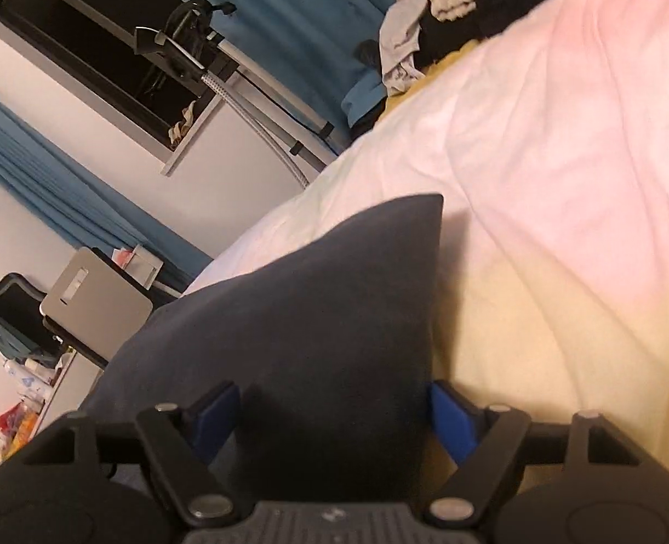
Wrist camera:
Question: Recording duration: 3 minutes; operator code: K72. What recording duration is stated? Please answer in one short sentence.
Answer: The stated recording duration is 3 minutes.

Question: distance camera the spot at pixel (188,42)
Answer: Close to 38.6 inches.

Question: Can you see whether the sheet at pixel (588,212) or the chair at pixel (12,316) is farther from the camera?
Answer: The chair sits farther back.

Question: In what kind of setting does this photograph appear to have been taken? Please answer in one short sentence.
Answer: The photograph appears to have been taken in a bedroom.

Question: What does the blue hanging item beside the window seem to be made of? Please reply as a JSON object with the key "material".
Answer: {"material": "fabric"}

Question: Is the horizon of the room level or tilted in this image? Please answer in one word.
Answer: Tilted

